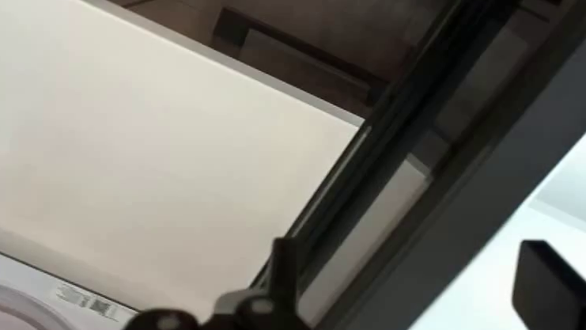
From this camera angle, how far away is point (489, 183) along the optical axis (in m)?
0.25

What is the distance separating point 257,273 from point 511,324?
27.7cm

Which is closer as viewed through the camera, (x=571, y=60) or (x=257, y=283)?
(x=571, y=60)

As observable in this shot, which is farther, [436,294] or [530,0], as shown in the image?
[530,0]

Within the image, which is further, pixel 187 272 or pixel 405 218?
pixel 187 272

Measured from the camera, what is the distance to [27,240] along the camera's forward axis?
0.64 m

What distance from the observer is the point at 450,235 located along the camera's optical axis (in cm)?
25.7

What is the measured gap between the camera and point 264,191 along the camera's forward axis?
1.908ft

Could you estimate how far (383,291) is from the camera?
0.892 ft

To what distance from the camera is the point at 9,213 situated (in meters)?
0.63

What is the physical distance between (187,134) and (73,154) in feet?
0.41

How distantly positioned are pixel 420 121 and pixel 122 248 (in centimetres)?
35.5

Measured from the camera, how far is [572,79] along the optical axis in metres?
0.23

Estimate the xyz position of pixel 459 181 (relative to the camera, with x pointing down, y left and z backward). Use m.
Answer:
(0.007, -0.072, -0.249)

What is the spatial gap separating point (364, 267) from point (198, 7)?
1.664 ft

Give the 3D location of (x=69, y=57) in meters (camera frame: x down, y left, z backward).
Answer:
(-0.100, 0.210, -0.558)

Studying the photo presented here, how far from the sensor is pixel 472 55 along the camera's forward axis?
1.380 ft

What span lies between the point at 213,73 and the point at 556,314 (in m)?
0.45

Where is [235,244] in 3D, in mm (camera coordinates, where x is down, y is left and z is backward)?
(84, 61, -607)

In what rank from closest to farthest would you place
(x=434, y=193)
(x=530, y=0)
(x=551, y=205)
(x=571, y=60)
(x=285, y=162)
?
(x=571, y=60) → (x=434, y=193) → (x=530, y=0) → (x=285, y=162) → (x=551, y=205)

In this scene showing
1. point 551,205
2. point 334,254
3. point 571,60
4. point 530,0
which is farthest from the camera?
point 551,205

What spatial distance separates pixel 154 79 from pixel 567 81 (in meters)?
0.41

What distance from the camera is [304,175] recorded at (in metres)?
0.57
